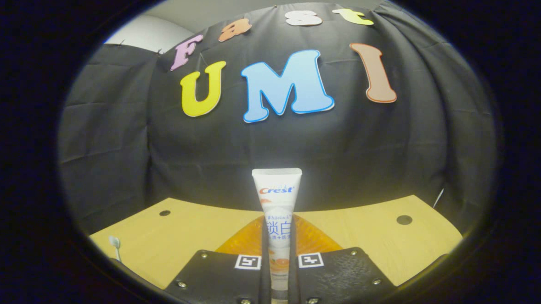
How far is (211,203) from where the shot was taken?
0.70 m

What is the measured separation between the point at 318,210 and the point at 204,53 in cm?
118.2

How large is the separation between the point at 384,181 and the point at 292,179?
0.52m

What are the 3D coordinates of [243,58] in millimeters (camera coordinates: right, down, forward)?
(-144, -529, 587)

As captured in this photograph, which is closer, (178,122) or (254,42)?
(254,42)

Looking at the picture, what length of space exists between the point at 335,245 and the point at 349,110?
49.9 cm

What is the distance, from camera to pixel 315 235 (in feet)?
0.32

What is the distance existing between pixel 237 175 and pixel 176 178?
1.377 ft

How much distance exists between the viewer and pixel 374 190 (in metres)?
0.45

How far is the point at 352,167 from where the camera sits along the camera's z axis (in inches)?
18.58

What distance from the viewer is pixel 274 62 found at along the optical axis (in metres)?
0.53

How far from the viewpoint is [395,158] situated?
0.41 metres

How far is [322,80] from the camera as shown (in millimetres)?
466

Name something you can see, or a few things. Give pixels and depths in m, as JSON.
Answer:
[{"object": "tube", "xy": [277, 213], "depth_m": 0.127}]

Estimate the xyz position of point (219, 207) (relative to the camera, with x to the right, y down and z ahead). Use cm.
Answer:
(-26.6, 32.1, 68.5)

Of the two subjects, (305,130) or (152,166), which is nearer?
(305,130)

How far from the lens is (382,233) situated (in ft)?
0.78

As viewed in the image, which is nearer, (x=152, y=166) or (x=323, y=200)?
(x=323, y=200)
